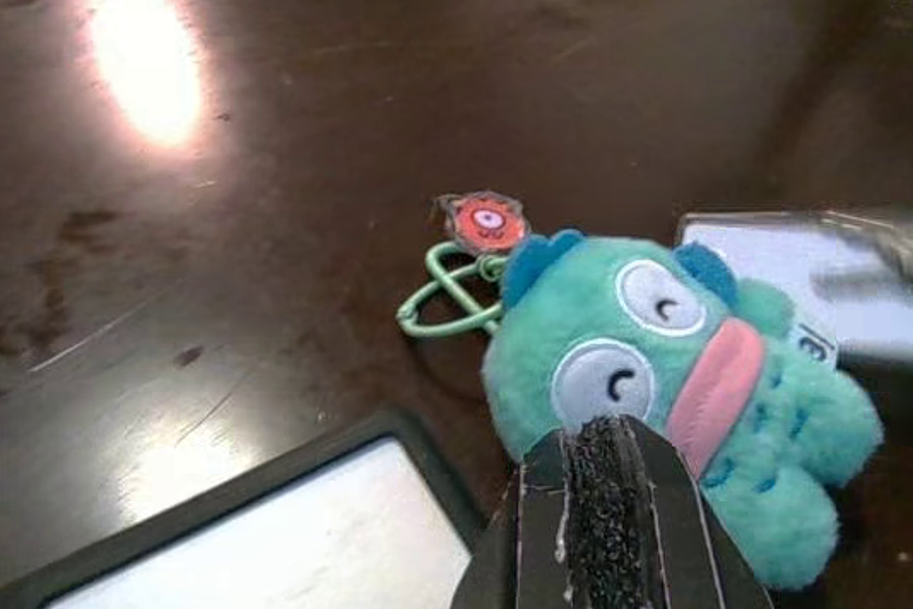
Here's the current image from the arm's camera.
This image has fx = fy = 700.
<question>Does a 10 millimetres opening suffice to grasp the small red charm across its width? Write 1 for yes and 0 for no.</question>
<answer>0</answer>
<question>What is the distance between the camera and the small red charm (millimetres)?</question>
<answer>I'd estimate 219 millimetres.</answer>
